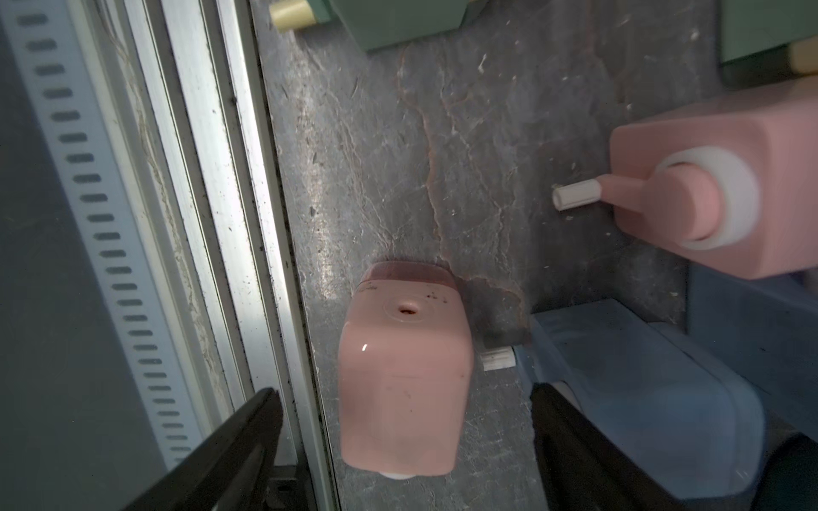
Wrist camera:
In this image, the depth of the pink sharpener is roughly 10.6 cm.
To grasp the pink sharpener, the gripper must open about 5.1 cm.
